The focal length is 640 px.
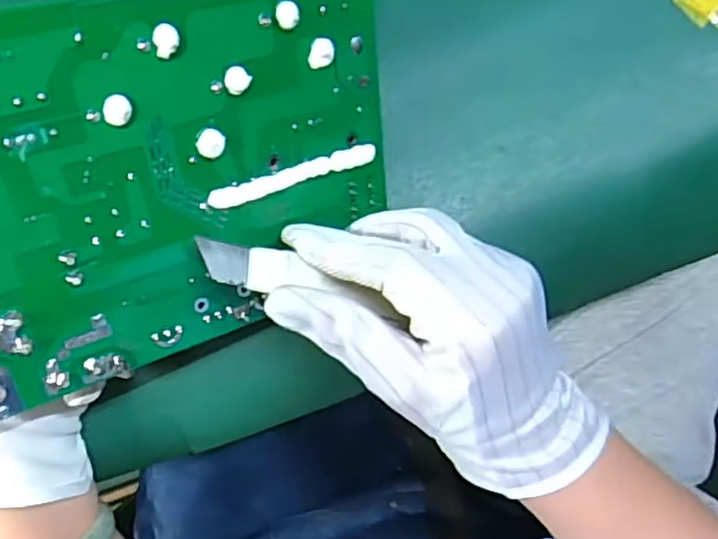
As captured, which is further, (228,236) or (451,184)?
(451,184)

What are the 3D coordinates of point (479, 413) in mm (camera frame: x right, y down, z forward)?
(47, 58, 254)

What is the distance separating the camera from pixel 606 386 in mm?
473

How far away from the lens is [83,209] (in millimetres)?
235

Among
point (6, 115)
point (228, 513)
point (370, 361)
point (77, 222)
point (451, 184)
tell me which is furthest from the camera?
point (228, 513)

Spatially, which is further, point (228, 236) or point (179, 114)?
point (228, 236)

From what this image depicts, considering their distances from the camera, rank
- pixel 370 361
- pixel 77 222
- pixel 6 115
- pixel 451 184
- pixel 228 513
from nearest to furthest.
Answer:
pixel 6 115 < pixel 77 222 < pixel 370 361 < pixel 451 184 < pixel 228 513

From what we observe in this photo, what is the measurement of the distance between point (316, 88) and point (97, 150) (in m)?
0.09

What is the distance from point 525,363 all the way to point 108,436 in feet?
0.73

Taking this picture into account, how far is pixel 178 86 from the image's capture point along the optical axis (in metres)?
0.24

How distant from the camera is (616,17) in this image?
1.178ft

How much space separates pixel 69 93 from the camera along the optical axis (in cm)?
22.4

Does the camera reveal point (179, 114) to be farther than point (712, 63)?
No

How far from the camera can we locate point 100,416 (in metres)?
0.33

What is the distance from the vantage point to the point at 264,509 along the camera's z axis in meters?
0.41

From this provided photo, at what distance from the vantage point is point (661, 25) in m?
0.36

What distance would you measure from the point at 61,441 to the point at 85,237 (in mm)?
130

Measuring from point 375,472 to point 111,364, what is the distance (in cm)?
24.5

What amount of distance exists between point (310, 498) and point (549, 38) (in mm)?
313

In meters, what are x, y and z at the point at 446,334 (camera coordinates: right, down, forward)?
(0.032, 0.025, 0.243)

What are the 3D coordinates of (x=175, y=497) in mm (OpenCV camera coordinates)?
(-133, 164, 436)

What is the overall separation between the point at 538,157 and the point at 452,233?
0.12m

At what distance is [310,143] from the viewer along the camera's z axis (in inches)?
11.14
